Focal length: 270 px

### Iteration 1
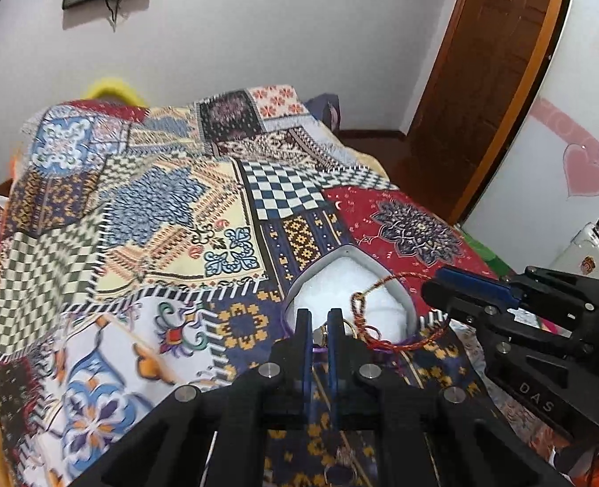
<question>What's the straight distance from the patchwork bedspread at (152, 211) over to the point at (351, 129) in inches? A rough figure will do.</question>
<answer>72</answer>
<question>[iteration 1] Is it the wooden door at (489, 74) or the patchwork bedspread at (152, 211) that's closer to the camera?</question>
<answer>patchwork bedspread</answer>
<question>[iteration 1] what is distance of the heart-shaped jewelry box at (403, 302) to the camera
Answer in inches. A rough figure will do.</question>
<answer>8</answer>

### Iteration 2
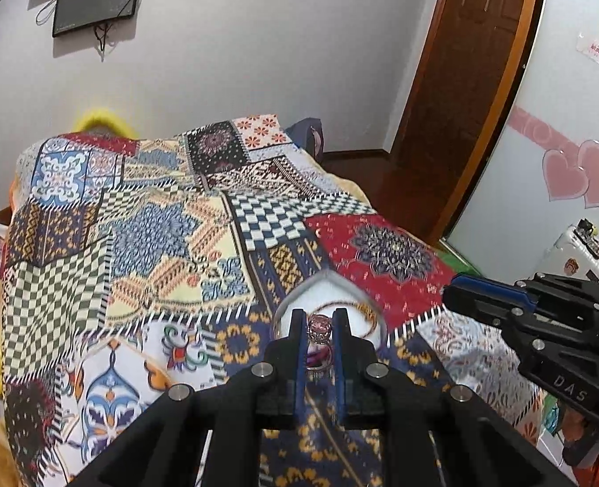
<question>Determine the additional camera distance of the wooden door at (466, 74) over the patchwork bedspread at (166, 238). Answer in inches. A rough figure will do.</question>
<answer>39</answer>
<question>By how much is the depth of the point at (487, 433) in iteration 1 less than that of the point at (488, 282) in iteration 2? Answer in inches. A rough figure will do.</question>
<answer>4</answer>
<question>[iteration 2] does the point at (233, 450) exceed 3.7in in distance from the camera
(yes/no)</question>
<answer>No</answer>
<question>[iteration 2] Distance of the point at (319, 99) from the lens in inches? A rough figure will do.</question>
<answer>61</answer>
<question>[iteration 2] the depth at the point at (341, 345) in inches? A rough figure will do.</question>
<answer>4</answer>
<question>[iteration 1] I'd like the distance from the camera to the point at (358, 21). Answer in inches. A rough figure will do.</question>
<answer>46</answer>
